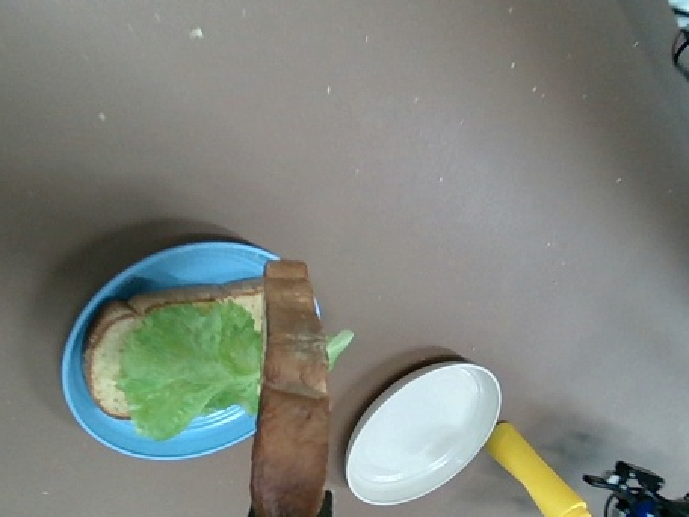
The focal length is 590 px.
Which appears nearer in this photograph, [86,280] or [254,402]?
[86,280]

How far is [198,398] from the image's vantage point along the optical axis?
0.435m

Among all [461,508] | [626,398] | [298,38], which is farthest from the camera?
[626,398]

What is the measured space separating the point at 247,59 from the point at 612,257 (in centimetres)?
49.0

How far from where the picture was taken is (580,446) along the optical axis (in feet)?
2.903

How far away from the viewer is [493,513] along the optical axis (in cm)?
85.7

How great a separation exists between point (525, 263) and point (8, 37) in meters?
0.486

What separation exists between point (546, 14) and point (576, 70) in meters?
0.065

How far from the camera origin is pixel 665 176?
65.0 centimetres

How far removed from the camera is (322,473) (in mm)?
128

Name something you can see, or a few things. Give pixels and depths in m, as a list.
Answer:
- plate (80, 404): 0.419 m

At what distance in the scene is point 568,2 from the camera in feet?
1.575

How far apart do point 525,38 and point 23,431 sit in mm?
493

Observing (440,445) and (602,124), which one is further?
(440,445)

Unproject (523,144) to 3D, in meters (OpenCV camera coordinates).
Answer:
(0.158, -0.100, 0.529)

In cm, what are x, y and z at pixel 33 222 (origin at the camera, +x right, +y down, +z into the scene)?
(-19.6, -2.2, 36.5)

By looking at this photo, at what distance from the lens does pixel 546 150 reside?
0.545m

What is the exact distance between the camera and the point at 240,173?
41.8 cm
